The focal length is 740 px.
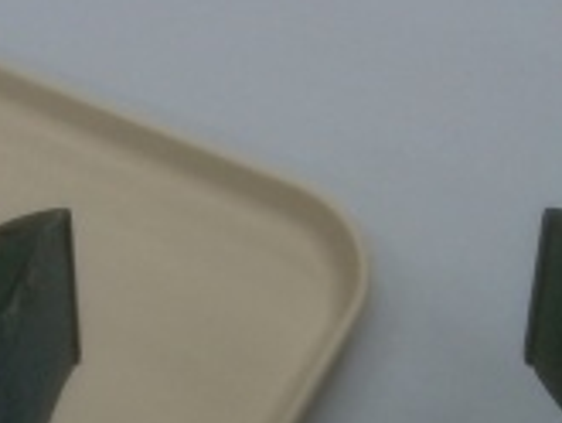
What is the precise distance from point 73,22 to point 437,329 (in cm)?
18.9

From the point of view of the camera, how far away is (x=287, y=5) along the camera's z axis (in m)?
0.314

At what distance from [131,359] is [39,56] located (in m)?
0.139

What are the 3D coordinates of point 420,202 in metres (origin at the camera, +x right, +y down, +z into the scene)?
(0.046, -0.003, 0.251)

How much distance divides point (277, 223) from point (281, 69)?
76 mm

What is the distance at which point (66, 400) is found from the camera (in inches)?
7.80

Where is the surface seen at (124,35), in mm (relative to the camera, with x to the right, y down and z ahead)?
(-64, -71, 295)

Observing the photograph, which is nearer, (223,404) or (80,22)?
(223,404)

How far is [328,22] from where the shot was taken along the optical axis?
31.0 cm

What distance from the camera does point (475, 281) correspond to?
0.232 metres

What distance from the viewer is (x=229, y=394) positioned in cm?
20.3

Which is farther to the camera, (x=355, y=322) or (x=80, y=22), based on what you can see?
(x=80, y=22)

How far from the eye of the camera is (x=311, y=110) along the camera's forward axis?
0.904 ft

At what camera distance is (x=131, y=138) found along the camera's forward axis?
0.832 feet

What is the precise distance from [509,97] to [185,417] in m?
0.174

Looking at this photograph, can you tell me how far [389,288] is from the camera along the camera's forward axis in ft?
0.751

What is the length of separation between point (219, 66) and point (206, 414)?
0.142 metres

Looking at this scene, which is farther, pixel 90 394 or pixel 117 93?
pixel 117 93

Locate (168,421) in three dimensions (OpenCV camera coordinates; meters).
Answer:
(-0.030, 0.056, 0.197)

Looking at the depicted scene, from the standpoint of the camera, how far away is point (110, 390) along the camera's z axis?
201 millimetres

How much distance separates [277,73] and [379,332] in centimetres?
11.6
